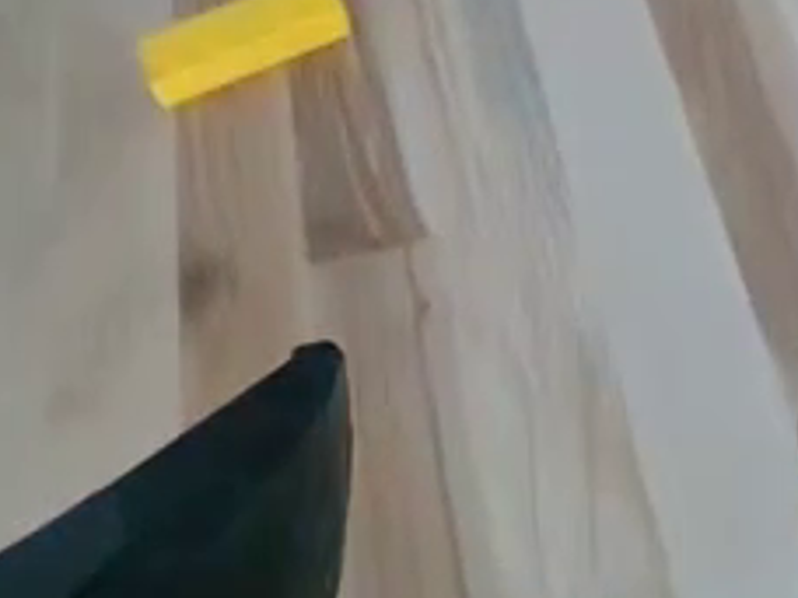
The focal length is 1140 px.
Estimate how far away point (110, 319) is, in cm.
36.8
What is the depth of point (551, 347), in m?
0.339
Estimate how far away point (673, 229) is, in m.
0.356
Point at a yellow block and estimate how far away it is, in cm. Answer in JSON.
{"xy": [285, 19], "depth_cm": 41.2}
